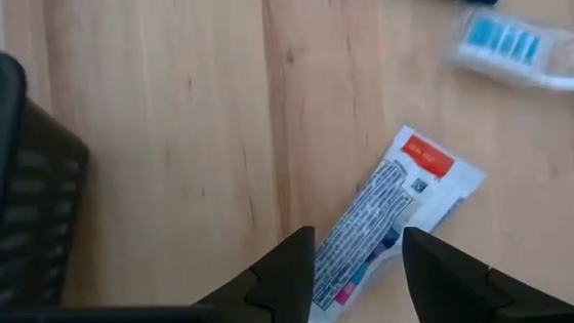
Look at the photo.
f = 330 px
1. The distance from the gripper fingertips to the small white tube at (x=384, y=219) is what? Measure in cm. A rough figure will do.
2 centimetres away.
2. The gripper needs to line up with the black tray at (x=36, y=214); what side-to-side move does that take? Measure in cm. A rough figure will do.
Probably 9 centimetres to the left.
